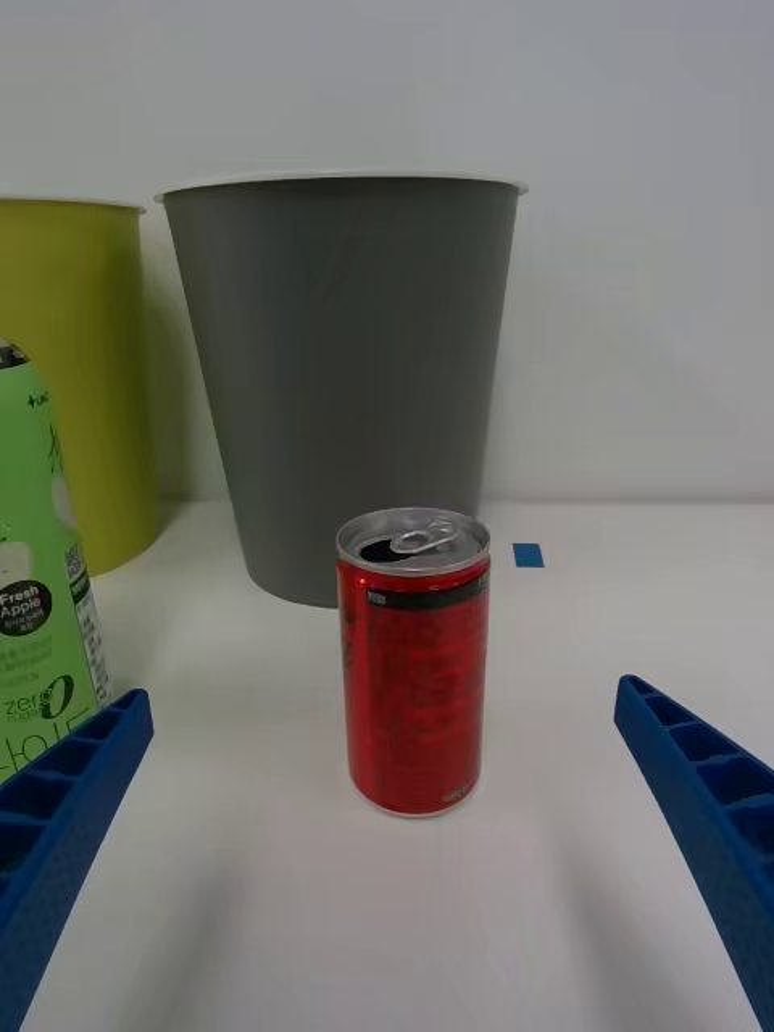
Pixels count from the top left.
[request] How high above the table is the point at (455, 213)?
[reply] 213 mm
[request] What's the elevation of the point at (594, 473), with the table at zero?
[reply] 23 mm
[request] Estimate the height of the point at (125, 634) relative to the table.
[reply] 0 mm
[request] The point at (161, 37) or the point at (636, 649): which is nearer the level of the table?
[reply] The point at (636, 649)
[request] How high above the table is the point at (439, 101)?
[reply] 293 mm
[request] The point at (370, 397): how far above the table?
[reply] 128 mm
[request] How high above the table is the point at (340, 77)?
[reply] 310 mm
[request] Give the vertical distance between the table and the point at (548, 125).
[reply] 277 mm
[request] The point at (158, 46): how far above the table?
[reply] 331 mm
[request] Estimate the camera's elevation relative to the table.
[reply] 194 mm
